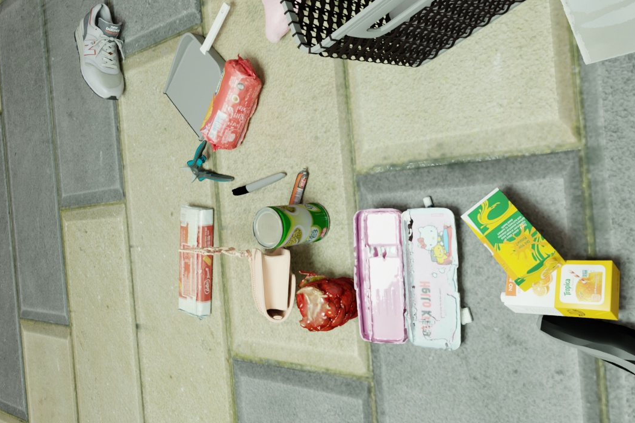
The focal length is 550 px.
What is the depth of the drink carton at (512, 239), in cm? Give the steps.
Opposite edges: (481, 199), (543, 276)
Real size across the view ≈ 12.2 cm
Apparent size = √((543 - 481)² + (276 - 199)²) = 99 px
Depth = focal length × real size / apparent size = 550 × 12.2 / 99 = 67.8 cm
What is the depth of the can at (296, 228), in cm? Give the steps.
Opposite edges: (252, 228), (329, 220)
Real size across the view ≈ 12.7 cm
Apparent size = √((329 - 252)² + (228 - 220)²) = 77 px
Depth = focal length × real size / apparent size = 550 × 12.7 / 77 = 90.7 cm
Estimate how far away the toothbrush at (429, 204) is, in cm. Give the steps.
Opposite edges: (427, 196), (468, 323)
Real size across the view ≈ 19.0 cm
Apparent size = √((468 - 427)² + (323 - 196)²) = 133 px
Depth = focal length × real size / apparent size = 550 × 19.0 / 133 = 78.6 cm
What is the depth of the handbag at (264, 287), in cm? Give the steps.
Opposite edges: (184, 245), (284, 320)
Real size across the view ≈ 20.9 cm
Apparent size = √((284 - 184)² + (320 - 245)²) = 125 px
Depth = focal length × real size / apparent size = 550 × 20.9 / 125 = 92.0 cm
